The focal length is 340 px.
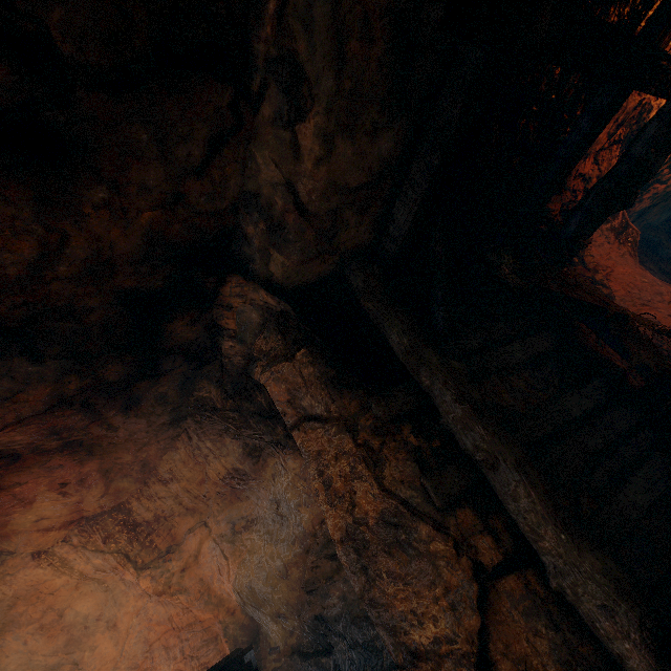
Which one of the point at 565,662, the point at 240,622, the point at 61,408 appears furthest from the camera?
the point at 240,622

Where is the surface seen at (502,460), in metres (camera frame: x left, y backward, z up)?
(-1.14, -2.28, -0.85)

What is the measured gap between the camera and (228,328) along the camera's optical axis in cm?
425

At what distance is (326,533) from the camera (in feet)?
15.8

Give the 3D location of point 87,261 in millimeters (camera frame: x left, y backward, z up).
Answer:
(2047, -2770, 610)

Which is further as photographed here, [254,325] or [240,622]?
[240,622]

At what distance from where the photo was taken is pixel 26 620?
6457 millimetres

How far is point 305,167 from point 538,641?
12.0 ft

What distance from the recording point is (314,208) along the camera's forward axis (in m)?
2.90

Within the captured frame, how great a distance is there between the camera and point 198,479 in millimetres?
6254

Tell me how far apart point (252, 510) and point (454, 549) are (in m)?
5.44

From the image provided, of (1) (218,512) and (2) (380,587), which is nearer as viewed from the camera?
(2) (380,587)

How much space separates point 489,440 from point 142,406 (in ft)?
14.6

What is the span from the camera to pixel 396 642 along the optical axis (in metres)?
2.49

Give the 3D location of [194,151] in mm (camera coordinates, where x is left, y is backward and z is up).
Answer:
(1096, -2607, 1430)

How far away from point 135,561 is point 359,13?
871 centimetres

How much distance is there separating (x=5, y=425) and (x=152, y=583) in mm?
4821

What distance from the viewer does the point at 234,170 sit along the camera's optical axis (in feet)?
9.40

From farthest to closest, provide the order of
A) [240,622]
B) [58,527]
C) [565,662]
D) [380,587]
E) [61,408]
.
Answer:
[240,622], [58,527], [61,408], [380,587], [565,662]

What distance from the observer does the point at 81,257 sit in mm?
2721

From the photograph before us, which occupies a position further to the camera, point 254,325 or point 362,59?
point 254,325

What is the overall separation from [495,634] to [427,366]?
1.78 meters

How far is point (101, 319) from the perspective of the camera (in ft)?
10.7
